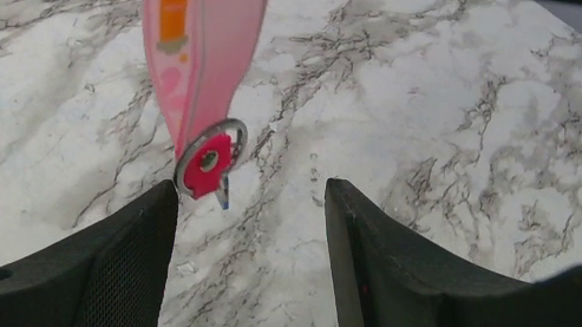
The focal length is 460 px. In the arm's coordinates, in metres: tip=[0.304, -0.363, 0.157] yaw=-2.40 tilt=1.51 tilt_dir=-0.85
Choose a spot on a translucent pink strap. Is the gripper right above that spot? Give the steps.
Translucent pink strap: pixel (204, 1)
Spot straight below the gripper: (201, 310)
Offset right in the image: about -0.023 m
Offset up in the image: about 0.012 m
Image right, in the arm's axes = (cos(yaw), sin(yaw)) = (cos(-2.40), sin(-2.40)) = (-0.737, -0.675)
Image up, in the arm's axes = (-sin(yaw), cos(yaw)) = (0.675, -0.737)
Move = offset right * image right + offset up * image up = -0.023 * (-0.737, -0.675) + 0.012 * (0.675, -0.737) = (0.025, 0.007) m
Goal = tip + move = (0.304, -0.363) + (0.025, 0.007) = (0.329, -0.356) m
Distance to move = sqrt(0.025^2 + 0.007^2) = 0.026 m
Lined up (within 0.02 m)? 0.026 >= 0.02, so no
